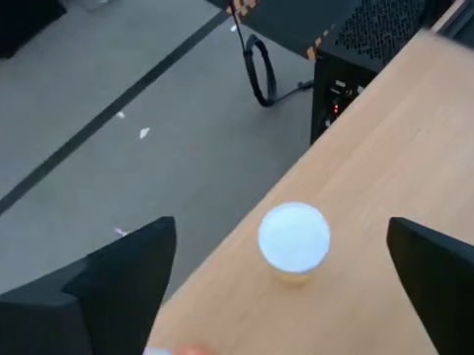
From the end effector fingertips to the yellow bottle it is 0.6 cm.
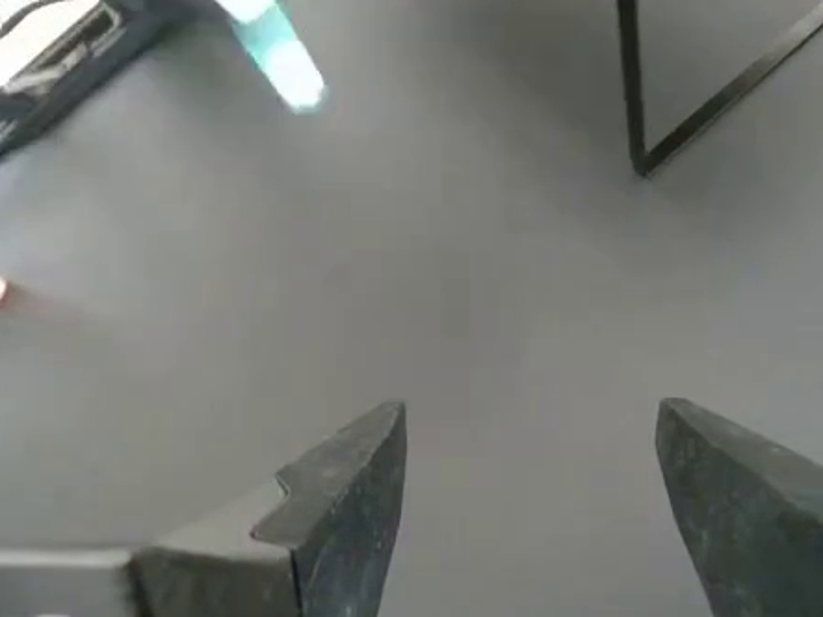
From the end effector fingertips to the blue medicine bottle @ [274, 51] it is 21.9 cm.
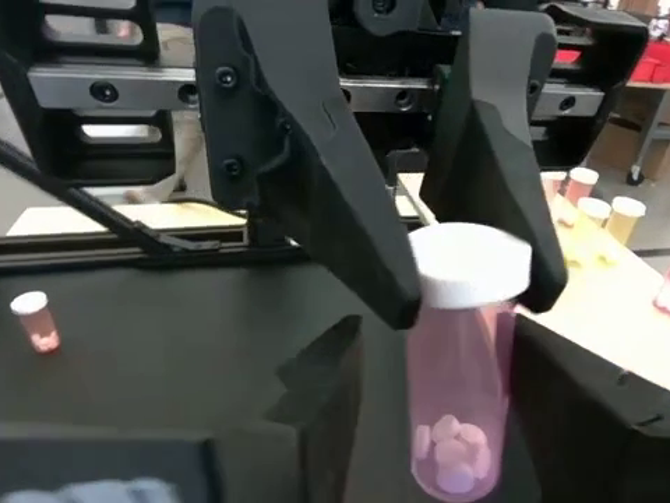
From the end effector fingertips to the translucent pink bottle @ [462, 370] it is 1.8 cm.
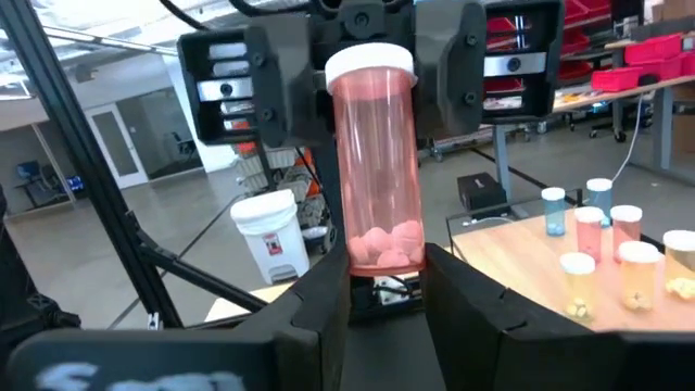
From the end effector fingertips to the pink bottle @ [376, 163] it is 2.9 cm.
